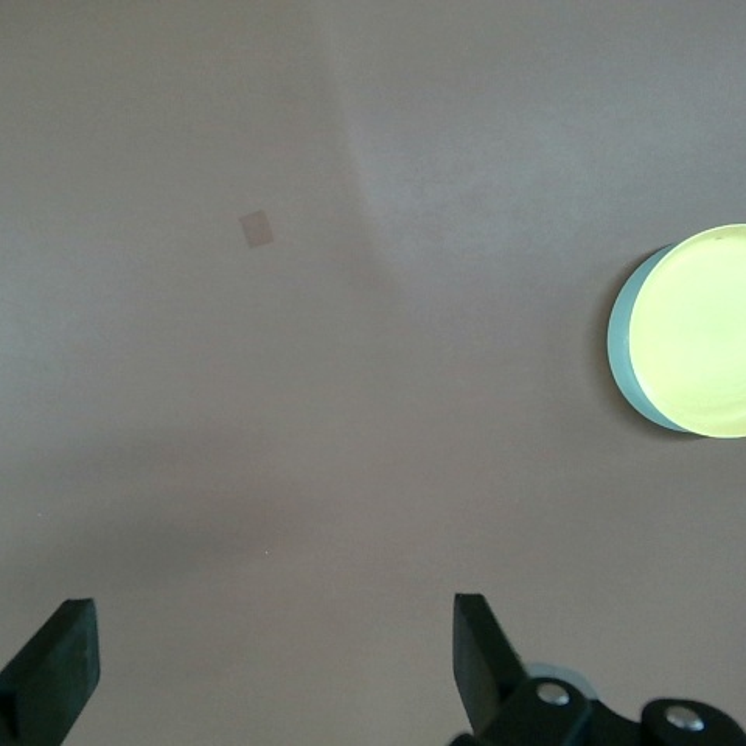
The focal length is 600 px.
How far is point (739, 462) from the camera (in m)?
0.57
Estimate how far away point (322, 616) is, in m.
0.59
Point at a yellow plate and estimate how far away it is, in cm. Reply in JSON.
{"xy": [720, 311], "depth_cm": 53.8}
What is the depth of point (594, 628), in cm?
58.7
